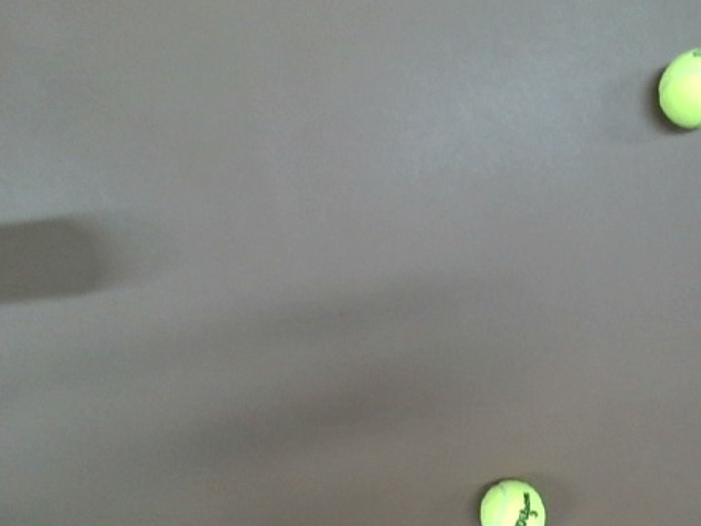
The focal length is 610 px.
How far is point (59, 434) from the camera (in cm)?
66.1
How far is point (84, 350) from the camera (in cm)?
64.0
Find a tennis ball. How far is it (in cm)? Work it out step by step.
Location: (700, 78)
Edges: (697, 48), (697, 127)
Span in pixels = 127 - 48 = 79 px
Physical span ~ 6.7 cm
Distance = focal length * physical span / span in pixels = 610 * 6.7 / 79 = 51.7 cm
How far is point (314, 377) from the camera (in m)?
0.65
